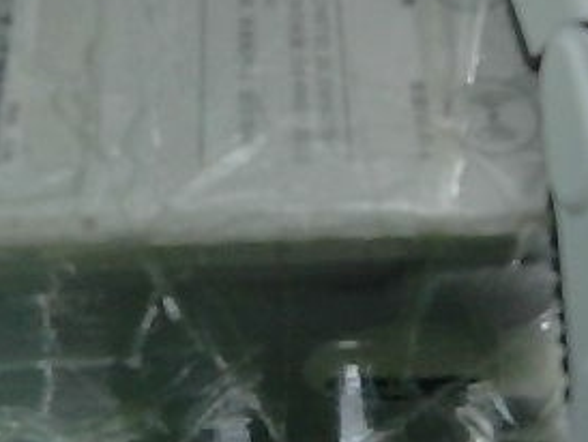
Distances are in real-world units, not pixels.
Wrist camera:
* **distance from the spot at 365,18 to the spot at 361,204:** 0.028m
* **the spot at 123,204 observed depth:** 0.113m
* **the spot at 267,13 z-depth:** 0.128m
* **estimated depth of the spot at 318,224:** 0.114m
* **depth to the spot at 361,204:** 0.114m
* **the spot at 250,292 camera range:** 0.124m
